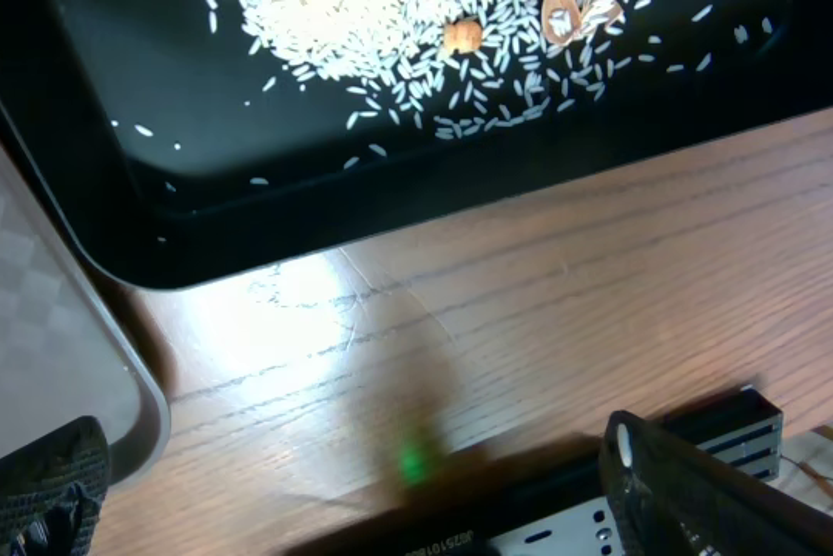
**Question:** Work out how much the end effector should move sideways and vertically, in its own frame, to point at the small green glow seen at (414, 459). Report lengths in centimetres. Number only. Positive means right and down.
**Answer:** 3.8, 13.5

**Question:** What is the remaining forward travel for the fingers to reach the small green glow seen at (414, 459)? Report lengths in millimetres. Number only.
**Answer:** 137

